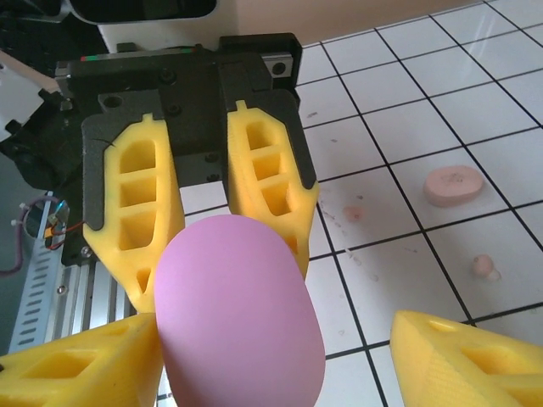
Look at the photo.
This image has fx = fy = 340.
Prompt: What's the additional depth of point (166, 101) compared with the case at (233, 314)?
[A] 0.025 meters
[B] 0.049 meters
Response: B

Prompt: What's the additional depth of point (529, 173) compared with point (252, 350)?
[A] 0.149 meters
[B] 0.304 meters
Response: B

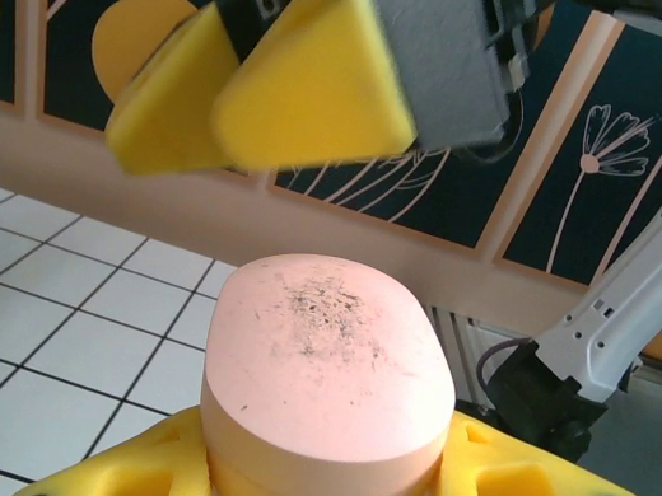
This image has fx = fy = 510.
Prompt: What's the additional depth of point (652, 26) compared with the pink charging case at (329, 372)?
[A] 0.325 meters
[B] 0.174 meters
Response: B

